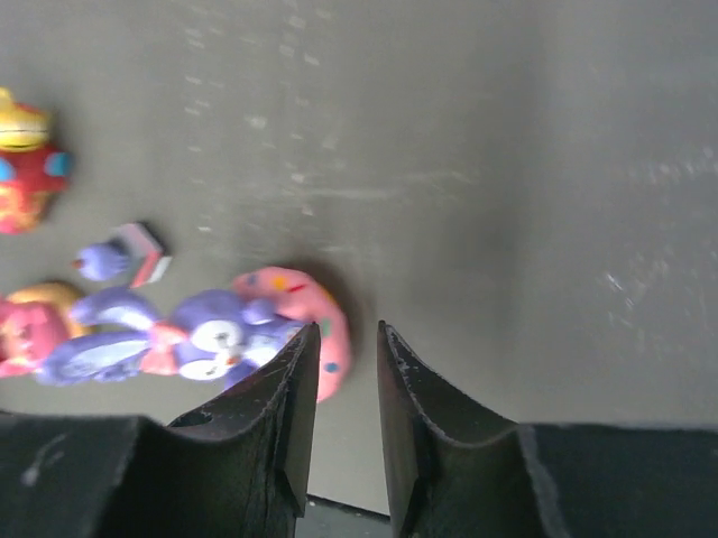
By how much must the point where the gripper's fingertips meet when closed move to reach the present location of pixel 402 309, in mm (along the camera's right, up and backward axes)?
(21, 6, -24)

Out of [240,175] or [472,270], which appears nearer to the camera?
[472,270]

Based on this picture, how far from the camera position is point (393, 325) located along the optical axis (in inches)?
6.94

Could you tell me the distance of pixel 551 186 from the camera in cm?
14.1

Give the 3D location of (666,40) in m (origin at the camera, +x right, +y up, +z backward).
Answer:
(0.086, 0.065, -0.121)

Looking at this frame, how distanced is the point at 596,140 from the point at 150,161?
0.615 feet

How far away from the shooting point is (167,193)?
0.208 metres

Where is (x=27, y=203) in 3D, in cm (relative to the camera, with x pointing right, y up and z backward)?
(-16.6, 3.5, -21.8)

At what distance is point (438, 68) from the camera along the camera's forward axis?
0.147 metres

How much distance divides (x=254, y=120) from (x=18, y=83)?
0.505ft

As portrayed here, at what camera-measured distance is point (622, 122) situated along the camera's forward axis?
129 millimetres

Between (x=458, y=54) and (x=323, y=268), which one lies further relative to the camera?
(x=323, y=268)

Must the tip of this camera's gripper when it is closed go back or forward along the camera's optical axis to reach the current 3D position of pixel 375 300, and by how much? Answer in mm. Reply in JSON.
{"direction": "forward", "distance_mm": 28}

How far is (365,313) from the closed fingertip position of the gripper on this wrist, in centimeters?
3.2

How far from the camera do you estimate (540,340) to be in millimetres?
154

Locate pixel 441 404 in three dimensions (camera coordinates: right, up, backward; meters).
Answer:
(0.015, -0.025, -0.082)

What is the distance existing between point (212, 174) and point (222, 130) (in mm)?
20

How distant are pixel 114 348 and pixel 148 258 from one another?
0.069m

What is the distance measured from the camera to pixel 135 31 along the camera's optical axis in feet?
0.635

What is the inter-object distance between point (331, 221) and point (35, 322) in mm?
174

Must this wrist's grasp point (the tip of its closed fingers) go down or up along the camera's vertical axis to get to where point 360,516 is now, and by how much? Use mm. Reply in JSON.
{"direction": "down", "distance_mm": 94}

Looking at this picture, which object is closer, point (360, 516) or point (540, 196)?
point (540, 196)

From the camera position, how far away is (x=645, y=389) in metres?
0.144

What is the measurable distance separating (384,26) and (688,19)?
88 mm

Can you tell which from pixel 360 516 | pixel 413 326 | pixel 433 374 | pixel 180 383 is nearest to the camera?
pixel 433 374

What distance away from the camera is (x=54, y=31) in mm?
214

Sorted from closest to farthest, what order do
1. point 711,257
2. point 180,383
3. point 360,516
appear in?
point 711,257 → point 360,516 → point 180,383
